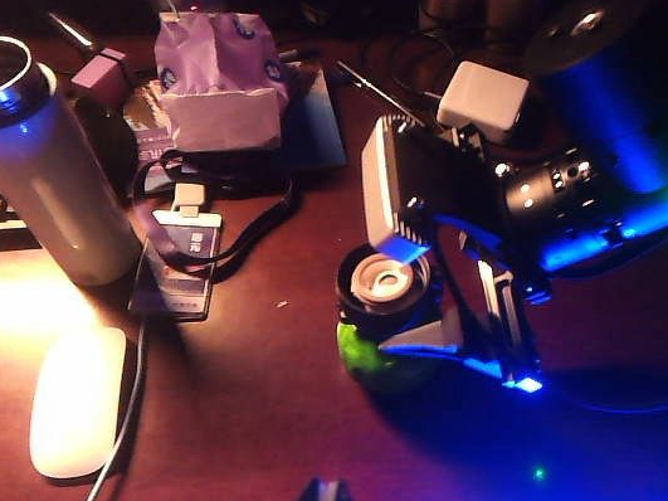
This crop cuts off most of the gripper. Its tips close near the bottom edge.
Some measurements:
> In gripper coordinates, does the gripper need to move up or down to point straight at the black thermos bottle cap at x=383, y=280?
Down.
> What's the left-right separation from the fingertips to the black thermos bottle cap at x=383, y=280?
8 mm to the right.
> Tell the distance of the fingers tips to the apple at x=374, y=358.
295 mm.
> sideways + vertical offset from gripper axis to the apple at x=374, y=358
2 mm to the right; 167 mm down.
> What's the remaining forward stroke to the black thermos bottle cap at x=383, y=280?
253 mm.
